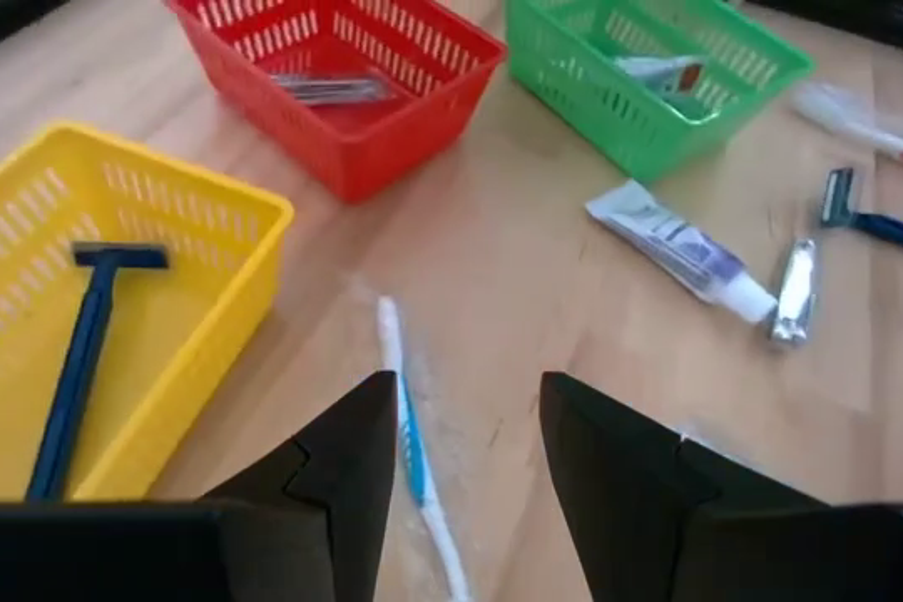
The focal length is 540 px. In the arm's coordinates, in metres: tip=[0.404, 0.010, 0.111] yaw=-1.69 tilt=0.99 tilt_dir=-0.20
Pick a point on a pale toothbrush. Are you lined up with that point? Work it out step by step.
Pale toothbrush: at (417, 438)
Spot straight below the gripper: (414, 541)
Error right in the picture ≈ 0.001 m
Error up in the picture ≈ 0.037 m
Picture right, in the arm's axes = (cos(yaw), sin(yaw)) = (cos(-1.69), sin(-1.69)) = (-0.119, -0.993)
Picture up, in the arm's axes = (-sin(yaw), cos(yaw)) = (0.993, -0.119)
Move = error right × picture right + error up × picture up = 0.001 × (-0.119, -0.993) + 0.037 × (0.993, -0.119) = (0.037, -0.005) m
New position = tip + move = (0.404, 0.010) + (0.037, -0.005) = (0.441, 0.005) m
Length of the move = √(0.037² + (-0.005)²) = 0.037 m
Lined up (within 0.02 m)? 0.037 ≥ 0.02, so no
